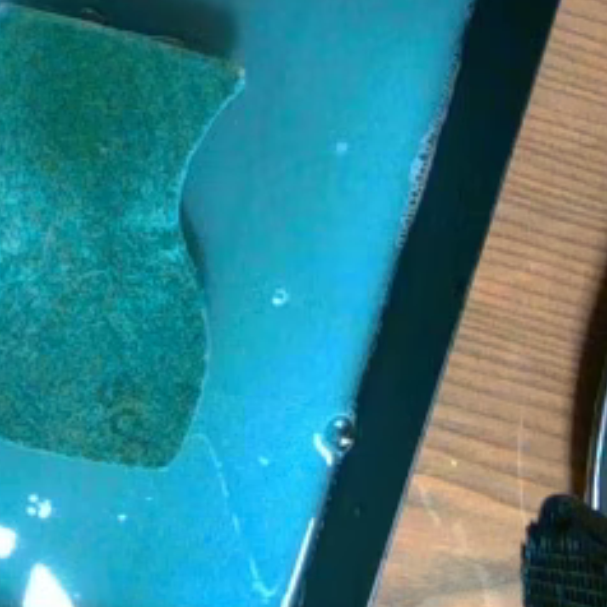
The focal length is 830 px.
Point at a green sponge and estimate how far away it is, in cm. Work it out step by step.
Pixel: (90, 230)
Edges: (53, 453), (108, 26)
Size in pixels = √((108 − 53)² + (453 − 26)²) = 431 px
Real size ≈ 11.5 cm
Distance from the camera = focal length × real size ÷ size in pixels = 830 × 11.5 ÷ 431 = 22.1 cm
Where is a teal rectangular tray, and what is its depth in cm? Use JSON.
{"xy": [460, 87], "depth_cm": 24.8}
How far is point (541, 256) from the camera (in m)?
0.27
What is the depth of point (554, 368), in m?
0.28
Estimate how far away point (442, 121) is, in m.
0.25
